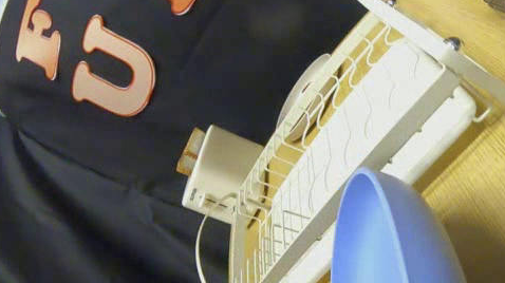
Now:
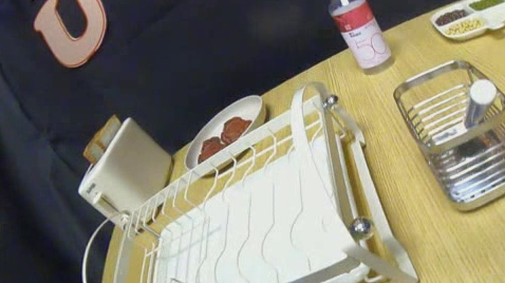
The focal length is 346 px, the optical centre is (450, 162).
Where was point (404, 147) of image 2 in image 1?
[471, 18]
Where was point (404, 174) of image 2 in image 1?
[479, 35]
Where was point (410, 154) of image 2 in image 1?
[478, 19]
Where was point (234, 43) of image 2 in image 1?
[283, 25]
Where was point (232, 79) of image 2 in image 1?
[296, 56]
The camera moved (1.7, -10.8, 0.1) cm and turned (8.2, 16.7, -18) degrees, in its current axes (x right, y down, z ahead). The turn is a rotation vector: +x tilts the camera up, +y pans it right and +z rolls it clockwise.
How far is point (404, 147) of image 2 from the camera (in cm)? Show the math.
Match in image 1: (471, 18)
Lens distortion: too large to triangulate
Depth by eye: about 37.5 cm
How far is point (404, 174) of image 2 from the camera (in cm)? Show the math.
Match in image 1: (479, 35)
Lens distortion: too large to triangulate
Depth by eye: about 34.2 cm
